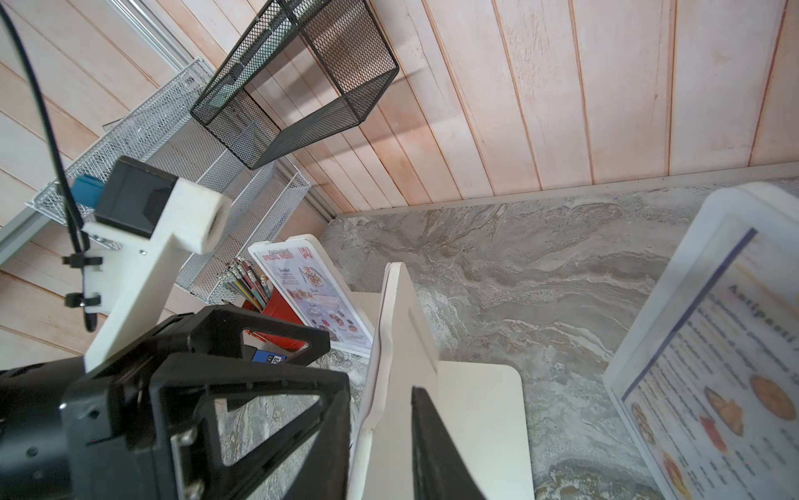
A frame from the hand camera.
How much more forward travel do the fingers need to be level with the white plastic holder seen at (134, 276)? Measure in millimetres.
Roughly 46 millimetres.
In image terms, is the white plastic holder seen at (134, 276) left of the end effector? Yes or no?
Yes.
